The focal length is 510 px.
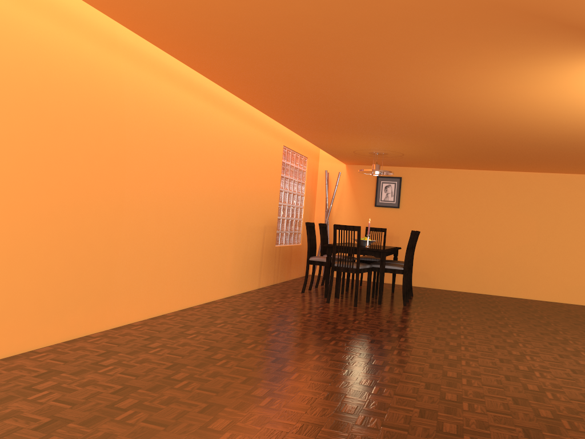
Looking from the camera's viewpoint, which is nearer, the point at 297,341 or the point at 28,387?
the point at 28,387

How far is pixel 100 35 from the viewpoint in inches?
119

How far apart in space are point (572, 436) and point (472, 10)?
1803 mm

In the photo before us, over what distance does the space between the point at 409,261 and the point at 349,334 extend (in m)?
2.41

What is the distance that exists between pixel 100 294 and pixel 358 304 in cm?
275

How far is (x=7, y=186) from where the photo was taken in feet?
8.13

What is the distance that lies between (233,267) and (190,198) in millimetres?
1156

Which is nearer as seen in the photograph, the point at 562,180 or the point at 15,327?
the point at 15,327

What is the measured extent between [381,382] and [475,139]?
3.03 meters

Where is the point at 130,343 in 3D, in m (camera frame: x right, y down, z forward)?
(-0.96, 0.73, 3.00)

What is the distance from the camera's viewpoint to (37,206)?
2.67 metres

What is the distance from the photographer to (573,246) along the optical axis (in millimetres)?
6689

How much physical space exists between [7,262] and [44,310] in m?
0.38

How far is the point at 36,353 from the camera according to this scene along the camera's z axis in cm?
265

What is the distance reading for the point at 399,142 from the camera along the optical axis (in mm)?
5358

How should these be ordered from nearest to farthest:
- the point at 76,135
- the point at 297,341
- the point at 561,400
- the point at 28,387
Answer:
the point at 28,387 < the point at 561,400 < the point at 76,135 < the point at 297,341

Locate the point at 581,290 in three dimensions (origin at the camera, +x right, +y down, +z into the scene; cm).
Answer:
(380, 93, 665)

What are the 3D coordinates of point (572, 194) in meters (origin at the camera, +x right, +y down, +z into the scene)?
(3.70, -0.34, 6.71)

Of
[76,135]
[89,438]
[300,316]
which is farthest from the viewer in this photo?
[300,316]

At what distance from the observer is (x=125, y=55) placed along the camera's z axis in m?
3.25

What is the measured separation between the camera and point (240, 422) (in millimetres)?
1975

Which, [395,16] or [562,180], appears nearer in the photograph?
[395,16]

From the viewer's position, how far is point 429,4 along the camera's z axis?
6.72 feet
